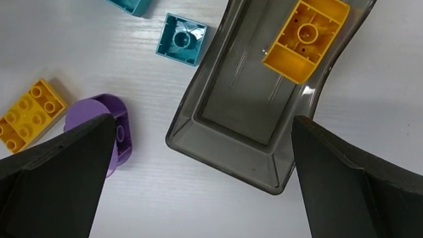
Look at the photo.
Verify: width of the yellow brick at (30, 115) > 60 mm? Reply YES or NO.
NO
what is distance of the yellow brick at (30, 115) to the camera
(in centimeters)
It's about 26.7 cm away.
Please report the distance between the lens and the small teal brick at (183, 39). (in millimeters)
The small teal brick at (183, 39) sits about 252 mm away.
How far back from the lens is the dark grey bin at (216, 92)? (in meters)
I'd estimate 0.266 m.
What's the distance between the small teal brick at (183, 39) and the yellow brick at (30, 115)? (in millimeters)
I get 140 mm.
